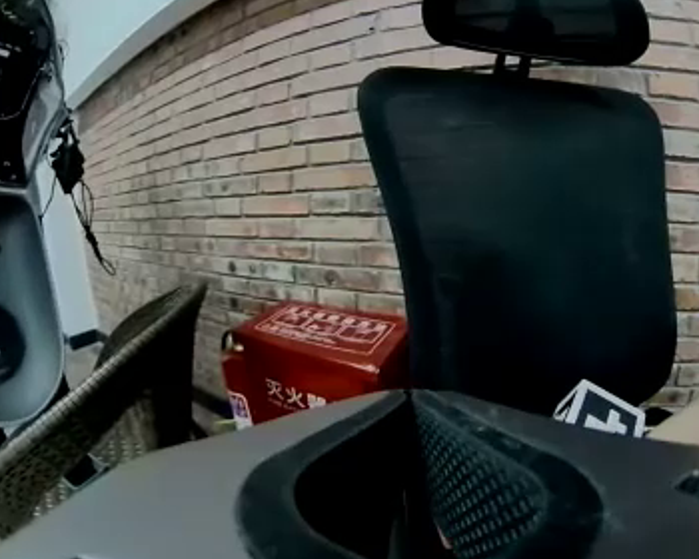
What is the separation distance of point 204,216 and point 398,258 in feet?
2.661

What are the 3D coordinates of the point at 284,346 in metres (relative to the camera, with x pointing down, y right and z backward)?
(0.137, -0.134, -0.622)

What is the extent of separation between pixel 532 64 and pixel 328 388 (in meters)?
0.744

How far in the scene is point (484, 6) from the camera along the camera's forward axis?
283 millimetres

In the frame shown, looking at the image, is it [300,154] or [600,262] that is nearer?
[600,262]

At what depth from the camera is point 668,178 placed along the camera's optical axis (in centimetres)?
34.7

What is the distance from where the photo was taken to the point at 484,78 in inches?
14.84

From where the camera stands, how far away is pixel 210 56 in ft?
2.604

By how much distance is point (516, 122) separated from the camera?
36.2 cm

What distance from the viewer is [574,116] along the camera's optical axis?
34.9cm

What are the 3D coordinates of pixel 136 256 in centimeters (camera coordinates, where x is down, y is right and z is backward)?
(-8.3, -97.9, -127.8)

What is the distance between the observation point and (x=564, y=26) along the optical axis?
27.5 centimetres

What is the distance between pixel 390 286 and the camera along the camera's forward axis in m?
0.692

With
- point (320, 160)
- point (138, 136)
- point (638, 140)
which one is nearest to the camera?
point (638, 140)

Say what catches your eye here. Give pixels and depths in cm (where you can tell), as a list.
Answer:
- wicker chair (94,416)
- brick wall (246,180): 82.4 cm
- red box (306,348): 60.3 cm

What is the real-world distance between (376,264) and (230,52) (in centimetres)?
77.6

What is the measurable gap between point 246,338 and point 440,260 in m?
0.500

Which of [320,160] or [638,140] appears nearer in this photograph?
[638,140]
